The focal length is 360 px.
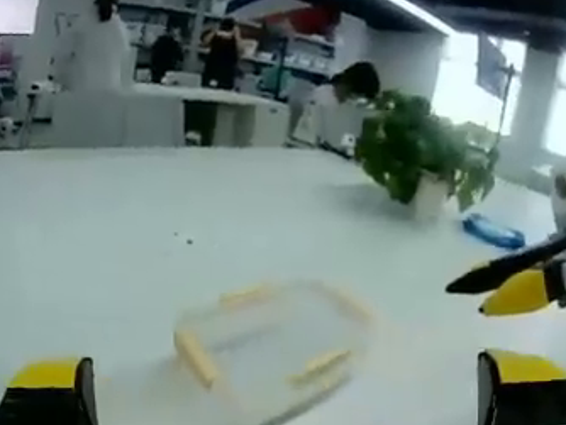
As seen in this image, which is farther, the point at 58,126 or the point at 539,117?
the point at 539,117

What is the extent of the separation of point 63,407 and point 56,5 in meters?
5.250

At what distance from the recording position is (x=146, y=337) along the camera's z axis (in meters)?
0.357

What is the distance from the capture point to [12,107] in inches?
132.66

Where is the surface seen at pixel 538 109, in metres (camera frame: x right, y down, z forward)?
(3.605, -1.403, 3.984)

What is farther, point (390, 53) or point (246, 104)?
point (390, 53)

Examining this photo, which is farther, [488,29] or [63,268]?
[488,29]

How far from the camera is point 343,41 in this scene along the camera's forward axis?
18.840ft

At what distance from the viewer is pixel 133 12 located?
416.8 cm

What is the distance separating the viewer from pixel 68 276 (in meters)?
0.413

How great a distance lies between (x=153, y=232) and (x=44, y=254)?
19.2 cm

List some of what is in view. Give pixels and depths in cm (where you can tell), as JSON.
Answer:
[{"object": "clear plastic food container", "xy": [270, 353]}, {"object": "potted green plant", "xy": [424, 149], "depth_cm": 76.5}, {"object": "white table", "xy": [75, 276], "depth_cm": 41.9}]

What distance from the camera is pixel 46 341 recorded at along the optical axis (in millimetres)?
303

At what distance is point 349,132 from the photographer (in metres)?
1.502

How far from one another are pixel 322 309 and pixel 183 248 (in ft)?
0.779

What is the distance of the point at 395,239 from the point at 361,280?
0.696 ft

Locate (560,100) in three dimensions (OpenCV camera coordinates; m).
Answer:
(3.853, -1.487, 3.711)

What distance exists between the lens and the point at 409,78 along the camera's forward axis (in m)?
5.626
